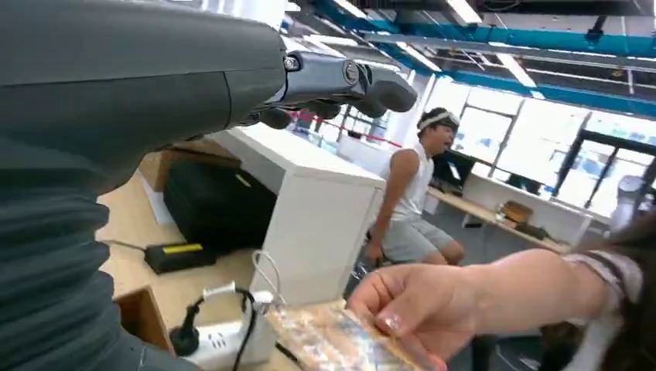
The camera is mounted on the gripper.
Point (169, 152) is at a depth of 0.803 m.
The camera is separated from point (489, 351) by 0.836 m.
